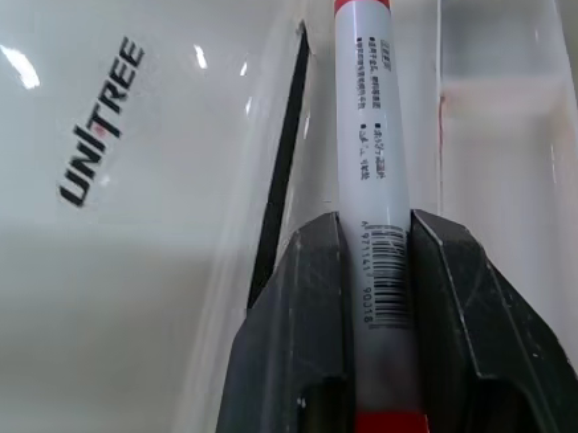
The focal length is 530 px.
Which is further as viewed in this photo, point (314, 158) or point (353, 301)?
point (314, 158)

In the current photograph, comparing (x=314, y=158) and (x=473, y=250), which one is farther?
(x=314, y=158)

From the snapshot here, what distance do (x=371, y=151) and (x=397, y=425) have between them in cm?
4.9

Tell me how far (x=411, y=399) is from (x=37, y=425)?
0.073m

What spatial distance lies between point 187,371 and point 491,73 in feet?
0.421

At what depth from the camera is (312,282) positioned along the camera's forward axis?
75 mm

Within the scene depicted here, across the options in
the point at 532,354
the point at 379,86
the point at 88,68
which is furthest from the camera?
the point at 88,68

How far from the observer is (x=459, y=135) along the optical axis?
156 mm

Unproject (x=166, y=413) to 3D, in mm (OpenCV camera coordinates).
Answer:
(-27, 44, 118)

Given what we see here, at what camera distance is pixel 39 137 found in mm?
126

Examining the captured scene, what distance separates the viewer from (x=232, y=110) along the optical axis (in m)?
0.159

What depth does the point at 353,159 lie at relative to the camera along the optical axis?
3.93 inches

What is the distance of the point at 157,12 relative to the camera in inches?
6.23

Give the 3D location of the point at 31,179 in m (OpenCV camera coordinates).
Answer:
(-0.058, -0.008, 0.121)

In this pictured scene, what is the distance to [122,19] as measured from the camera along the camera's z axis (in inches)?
5.90

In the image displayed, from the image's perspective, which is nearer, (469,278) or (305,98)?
(469,278)

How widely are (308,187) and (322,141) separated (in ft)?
0.057

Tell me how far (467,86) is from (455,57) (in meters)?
0.018

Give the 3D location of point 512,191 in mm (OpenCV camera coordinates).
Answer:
(63, -7, 144)

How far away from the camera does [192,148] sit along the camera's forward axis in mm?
147

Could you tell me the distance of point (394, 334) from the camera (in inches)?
3.12

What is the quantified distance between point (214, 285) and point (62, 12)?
82mm

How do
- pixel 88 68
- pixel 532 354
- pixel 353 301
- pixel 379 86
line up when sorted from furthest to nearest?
pixel 88 68 > pixel 379 86 > pixel 353 301 > pixel 532 354
